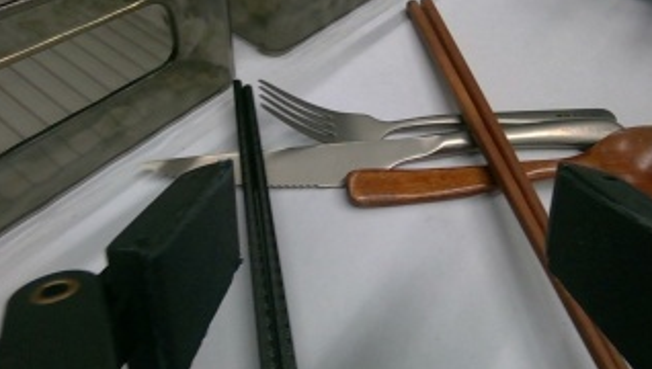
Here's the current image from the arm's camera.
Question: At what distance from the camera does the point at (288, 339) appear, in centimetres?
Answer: Measured from the camera, the point at (288, 339) is 14.9 centimeters away.

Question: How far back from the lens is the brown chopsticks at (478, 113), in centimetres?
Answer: From the lens, the brown chopsticks at (478, 113) is about 21.1 centimeters away.

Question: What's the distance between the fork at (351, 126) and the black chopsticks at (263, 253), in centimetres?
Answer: Measured point to point, the fork at (351, 126) and the black chopsticks at (263, 253) are 7.8 centimeters apart.

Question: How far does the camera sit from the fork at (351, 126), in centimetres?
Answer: The distance from the camera to the fork at (351, 126) is 21.1 centimeters.

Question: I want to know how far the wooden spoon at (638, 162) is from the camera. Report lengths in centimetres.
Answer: The distance from the camera to the wooden spoon at (638, 162) is 19.5 centimeters.

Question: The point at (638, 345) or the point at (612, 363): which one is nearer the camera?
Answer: Comparing how far the point at (638, 345) and the point at (612, 363) are from the camera, the nearer is the point at (638, 345).

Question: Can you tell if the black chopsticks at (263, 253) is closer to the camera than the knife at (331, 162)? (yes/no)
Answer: yes

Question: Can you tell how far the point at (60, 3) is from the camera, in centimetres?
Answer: The point at (60, 3) is at a depth of 13.4 centimeters.

